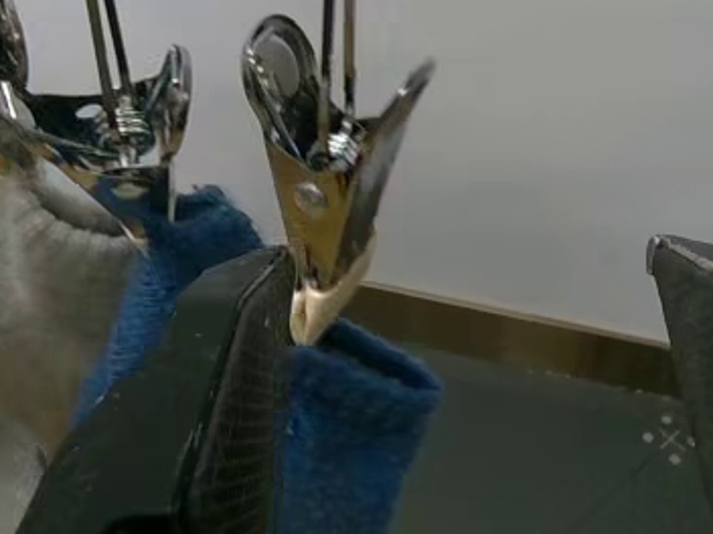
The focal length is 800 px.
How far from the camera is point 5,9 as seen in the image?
204mm

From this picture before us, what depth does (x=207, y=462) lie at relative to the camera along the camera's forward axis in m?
0.069

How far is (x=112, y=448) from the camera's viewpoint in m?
0.068

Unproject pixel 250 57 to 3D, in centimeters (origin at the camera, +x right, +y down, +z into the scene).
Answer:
(-2.4, -4.6, 17.3)

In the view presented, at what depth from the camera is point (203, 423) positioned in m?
0.070

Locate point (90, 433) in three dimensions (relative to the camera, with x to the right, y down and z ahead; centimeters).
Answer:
(-2.2, 1.4, 7.0)

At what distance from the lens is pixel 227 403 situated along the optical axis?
0.075m

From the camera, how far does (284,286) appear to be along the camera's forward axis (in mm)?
102

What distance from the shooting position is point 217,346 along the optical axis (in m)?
0.077

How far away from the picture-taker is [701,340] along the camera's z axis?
0.298ft

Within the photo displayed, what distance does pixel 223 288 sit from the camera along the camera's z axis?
0.088 meters
